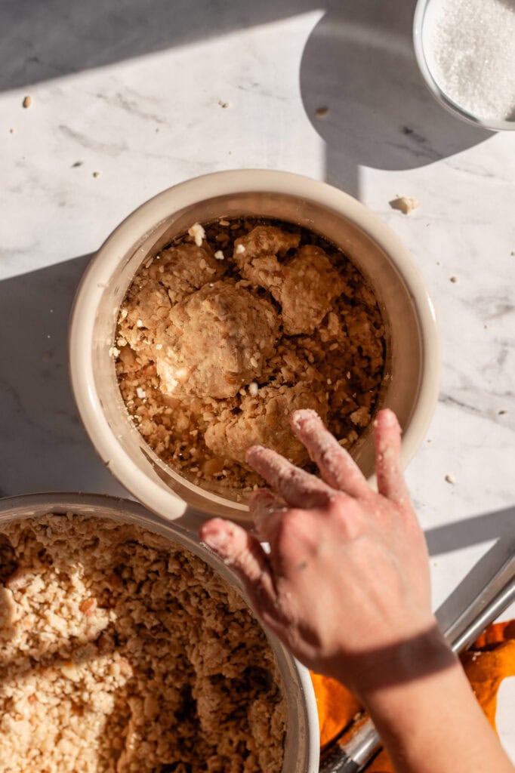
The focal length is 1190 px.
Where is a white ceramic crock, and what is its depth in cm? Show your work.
Pixel: (227, 203)
Edges: (72, 383), (413, 262)
Size in pixels = √((413 − 72)² + (383 − 262)²) = 362 px
Real size ≈ 21.5 cm
Depth = focal length × real size / size in pixels = 1190 × 21.5 / 362 = 70.7 cm
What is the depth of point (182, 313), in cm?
74.7
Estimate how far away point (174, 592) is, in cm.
80.7
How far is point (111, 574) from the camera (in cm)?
80.7
